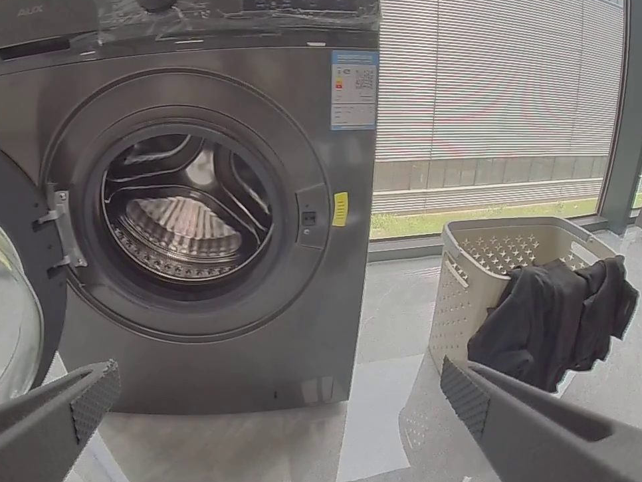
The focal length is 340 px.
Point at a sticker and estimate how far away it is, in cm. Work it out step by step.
Location: (355, 70)
Edges: (353, 129), (355, 51)
Size in pixels = sqrt((355 - 353)**2 + (129 - 51)**2) = 78 px
True size ~ 10.8 cm
Distance from the camera = focal length * true size / size in pixels = 340 * 10.8 / 78 = 47.1 cm
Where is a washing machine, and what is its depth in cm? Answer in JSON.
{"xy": [191, 109], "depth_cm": 45.0}
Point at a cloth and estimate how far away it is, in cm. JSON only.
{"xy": [554, 322], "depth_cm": 49.5}
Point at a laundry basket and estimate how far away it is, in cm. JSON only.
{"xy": [488, 247], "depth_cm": 77.2}
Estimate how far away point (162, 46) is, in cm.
41.2
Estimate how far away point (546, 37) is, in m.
1.087
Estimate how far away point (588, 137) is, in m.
1.259
